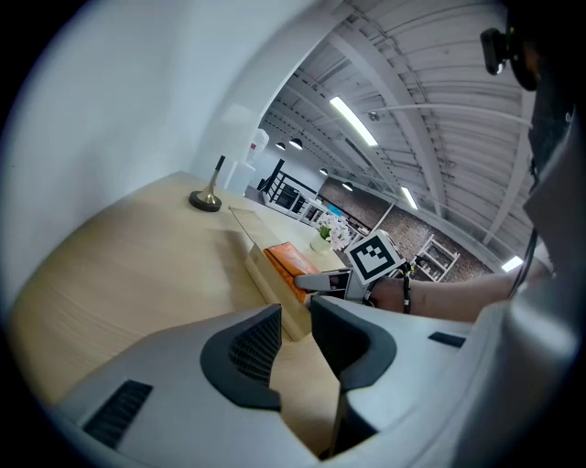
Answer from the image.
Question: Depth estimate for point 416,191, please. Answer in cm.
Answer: 343.9 cm

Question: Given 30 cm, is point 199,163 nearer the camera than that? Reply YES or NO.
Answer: NO

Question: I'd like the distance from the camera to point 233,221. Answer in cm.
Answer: 50.9 cm

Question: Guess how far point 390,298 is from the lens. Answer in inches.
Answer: 7.5 in

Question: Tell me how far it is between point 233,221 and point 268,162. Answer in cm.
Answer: 523.9 cm

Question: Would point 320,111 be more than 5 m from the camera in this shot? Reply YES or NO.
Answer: NO

